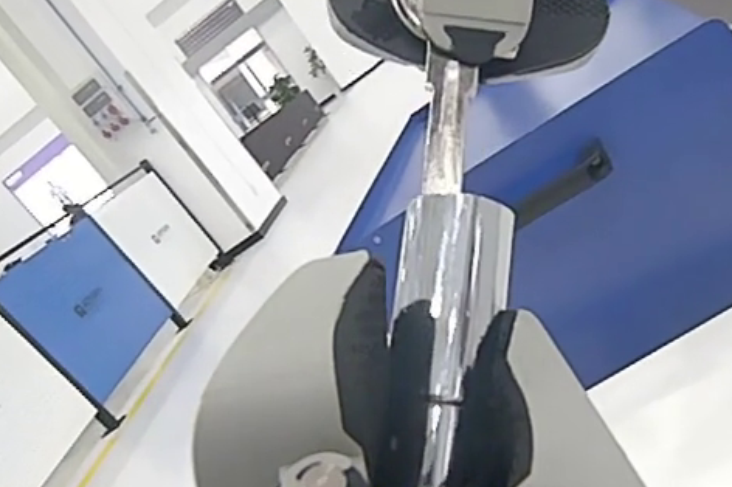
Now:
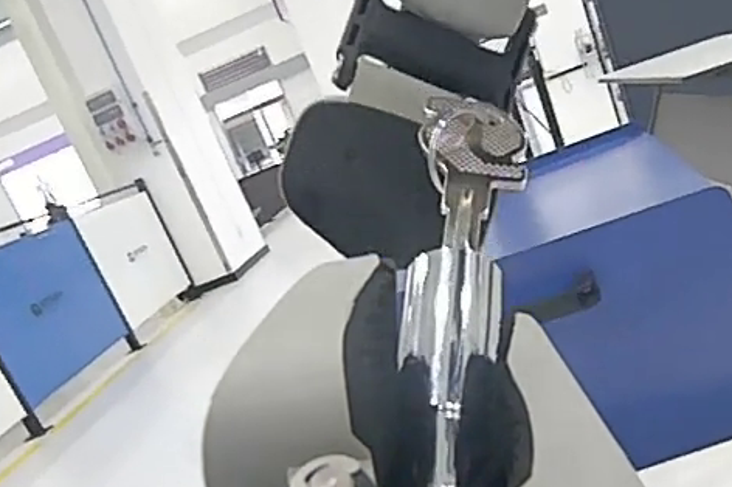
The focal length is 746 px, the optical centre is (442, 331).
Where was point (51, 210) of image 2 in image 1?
[69, 210]
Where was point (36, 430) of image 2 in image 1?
[111, 423]
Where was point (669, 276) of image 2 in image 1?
[681, 128]
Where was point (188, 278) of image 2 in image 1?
[215, 246]
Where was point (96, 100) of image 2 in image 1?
[82, 91]
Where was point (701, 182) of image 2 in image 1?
[698, 20]
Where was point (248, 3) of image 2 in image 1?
out of view
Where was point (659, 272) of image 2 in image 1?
[670, 125]
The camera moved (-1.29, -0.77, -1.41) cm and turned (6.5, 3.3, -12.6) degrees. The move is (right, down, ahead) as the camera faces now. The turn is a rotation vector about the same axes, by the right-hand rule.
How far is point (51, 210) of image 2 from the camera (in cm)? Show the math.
In image 1: (69, 210)
Lens distortion: small
With the camera's turn undone = (69, 210) rotated by (-6.5, -3.3, 12.6) degrees = (48, 209)
Parallax in x = 48 - 51 = -3 px, too small to triangulate
Estimated depth ≈ 519.5 cm
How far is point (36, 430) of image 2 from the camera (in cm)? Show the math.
In image 1: (111, 423)
Lens distortion: small
With the camera's turn undone = (111, 423) rotated by (-6.5, -3.3, 12.6) degrees = (31, 430)
Parallax in x = 31 - 36 = -5 px, too small to triangulate
Estimated depth ≈ 421.4 cm
